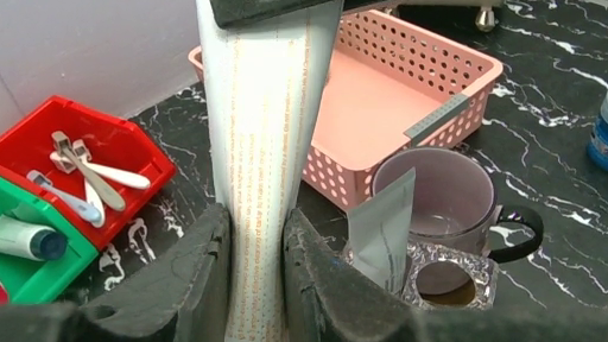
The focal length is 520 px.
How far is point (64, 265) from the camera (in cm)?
47.8
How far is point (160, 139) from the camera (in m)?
0.646
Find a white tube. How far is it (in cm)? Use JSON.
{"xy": [16, 238], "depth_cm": 48.3}
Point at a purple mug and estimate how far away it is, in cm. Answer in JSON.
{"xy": [456, 208], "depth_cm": 41.6}
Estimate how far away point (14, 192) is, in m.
0.501
